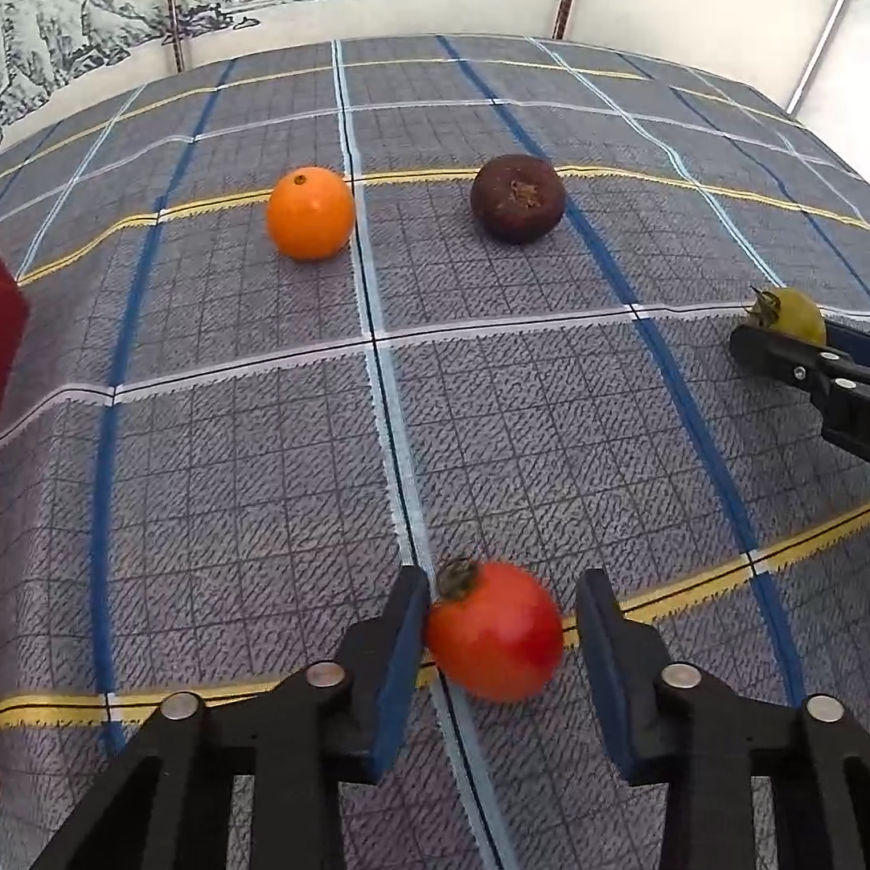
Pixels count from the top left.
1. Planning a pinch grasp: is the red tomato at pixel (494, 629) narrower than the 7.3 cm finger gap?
yes
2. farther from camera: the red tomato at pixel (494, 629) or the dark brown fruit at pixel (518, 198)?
the dark brown fruit
